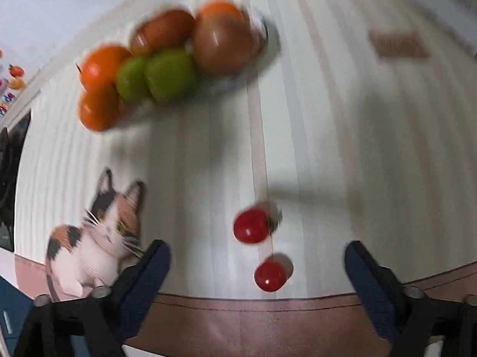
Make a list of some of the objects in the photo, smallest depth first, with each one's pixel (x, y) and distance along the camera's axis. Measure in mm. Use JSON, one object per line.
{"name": "red cherry tomato", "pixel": [270, 276], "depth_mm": 178}
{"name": "red cherry tomato", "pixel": [252, 226], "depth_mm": 184}
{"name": "brown fruit", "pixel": [222, 46], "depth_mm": 185}
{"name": "brown fruit", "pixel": [172, 27], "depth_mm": 197}
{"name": "green fruit", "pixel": [171, 74], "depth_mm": 209}
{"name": "brown rectangular patch", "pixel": [409, 45], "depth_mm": 211}
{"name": "orange fruit", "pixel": [100, 107], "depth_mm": 219}
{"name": "orange fruit", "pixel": [100, 68], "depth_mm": 230}
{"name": "green fruit", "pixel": [131, 86], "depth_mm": 231}
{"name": "fruit plate", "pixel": [210, 87], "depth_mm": 242}
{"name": "calico cat figurine", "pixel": [92, 254], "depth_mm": 249}

